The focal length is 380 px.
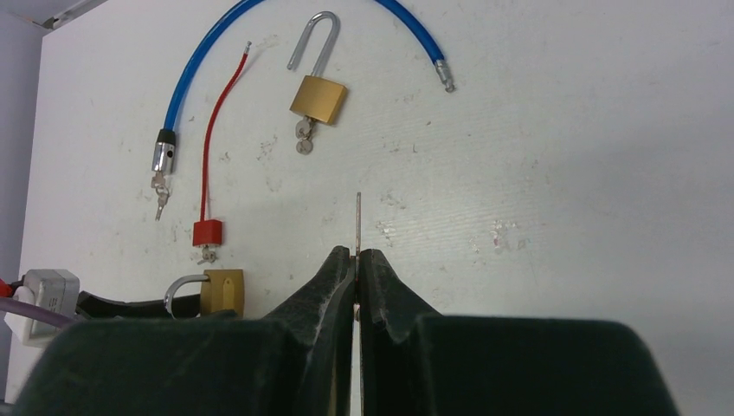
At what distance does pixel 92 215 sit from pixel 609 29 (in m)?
0.733

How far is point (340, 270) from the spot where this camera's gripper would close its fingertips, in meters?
0.036

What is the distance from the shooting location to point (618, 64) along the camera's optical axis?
304 millimetres

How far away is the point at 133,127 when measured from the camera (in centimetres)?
58.8

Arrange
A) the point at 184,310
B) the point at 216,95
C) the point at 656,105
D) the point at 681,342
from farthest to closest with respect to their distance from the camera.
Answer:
the point at 216,95
the point at 184,310
the point at 656,105
the point at 681,342

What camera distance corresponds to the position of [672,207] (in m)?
0.276

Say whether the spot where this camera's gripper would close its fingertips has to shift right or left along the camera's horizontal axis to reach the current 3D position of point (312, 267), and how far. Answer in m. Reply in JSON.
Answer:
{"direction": "left", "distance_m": 0.053}

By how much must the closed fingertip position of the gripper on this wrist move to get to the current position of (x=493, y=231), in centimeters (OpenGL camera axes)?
(11.7, -0.3, -18.1)

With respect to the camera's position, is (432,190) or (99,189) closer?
(432,190)

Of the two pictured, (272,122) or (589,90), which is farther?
(272,122)

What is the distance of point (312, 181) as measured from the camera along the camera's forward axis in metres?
0.423

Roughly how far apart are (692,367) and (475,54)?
0.993 feet

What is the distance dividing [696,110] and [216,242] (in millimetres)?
482

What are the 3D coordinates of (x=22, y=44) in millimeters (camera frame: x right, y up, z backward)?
(-705, 335, -767)

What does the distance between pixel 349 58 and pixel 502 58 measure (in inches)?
6.55

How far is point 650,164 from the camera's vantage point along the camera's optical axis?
286 mm

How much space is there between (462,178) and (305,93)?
0.200 metres

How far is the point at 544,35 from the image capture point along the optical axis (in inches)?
13.11

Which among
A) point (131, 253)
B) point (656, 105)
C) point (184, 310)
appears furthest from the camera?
point (131, 253)

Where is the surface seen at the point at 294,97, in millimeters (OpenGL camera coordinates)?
(-84, 132, -450)

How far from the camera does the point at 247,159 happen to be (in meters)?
0.471

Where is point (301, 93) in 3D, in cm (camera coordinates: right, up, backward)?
(-7.1, 12.9, -42.4)

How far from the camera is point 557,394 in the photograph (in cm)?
3.0

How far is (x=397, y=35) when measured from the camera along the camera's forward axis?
0.398 m

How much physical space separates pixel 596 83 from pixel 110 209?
665 millimetres

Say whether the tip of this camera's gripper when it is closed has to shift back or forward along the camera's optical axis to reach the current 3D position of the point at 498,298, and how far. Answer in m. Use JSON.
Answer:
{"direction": "forward", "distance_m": 0.172}

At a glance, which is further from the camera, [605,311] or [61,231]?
[61,231]
